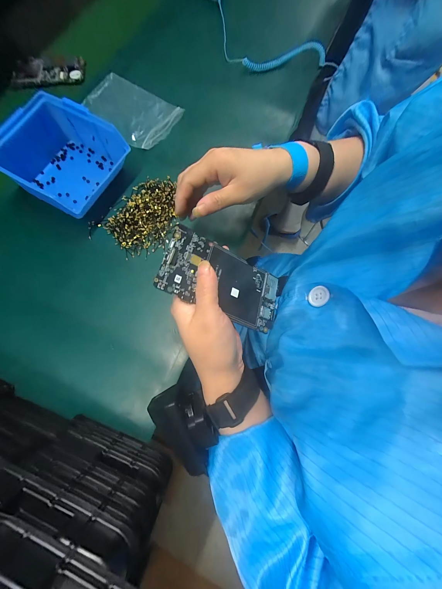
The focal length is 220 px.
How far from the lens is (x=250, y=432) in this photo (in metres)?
0.186

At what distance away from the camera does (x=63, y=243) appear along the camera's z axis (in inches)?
12.17

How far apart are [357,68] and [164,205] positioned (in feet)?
2.120

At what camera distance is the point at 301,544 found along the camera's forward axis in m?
0.156

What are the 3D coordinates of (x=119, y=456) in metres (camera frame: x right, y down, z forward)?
(-0.102, 0.164, 0.225)

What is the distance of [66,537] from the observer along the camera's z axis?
0.141 metres

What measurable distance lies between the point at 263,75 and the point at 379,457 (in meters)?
0.557

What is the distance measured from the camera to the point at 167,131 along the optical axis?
0.354m

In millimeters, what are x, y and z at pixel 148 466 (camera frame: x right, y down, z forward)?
(-73, 174, 225)

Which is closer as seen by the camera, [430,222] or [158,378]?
[430,222]

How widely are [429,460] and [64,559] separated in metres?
0.207

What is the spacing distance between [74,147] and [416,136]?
0.426 meters

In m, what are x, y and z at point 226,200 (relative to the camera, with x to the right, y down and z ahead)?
(0.006, -0.096, 0.227)

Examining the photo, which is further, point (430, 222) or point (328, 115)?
point (328, 115)

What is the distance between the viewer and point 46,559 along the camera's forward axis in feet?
0.431

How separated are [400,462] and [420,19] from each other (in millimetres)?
812

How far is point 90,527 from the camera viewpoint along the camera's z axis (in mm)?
151

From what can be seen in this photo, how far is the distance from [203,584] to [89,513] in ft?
2.977

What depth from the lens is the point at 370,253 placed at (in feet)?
0.617

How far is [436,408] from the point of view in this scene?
0.349 ft

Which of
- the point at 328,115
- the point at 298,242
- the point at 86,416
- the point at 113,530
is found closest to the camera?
the point at 113,530

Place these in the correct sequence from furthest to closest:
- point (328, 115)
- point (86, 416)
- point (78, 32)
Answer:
point (328, 115), point (78, 32), point (86, 416)

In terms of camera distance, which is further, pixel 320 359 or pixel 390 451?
pixel 320 359
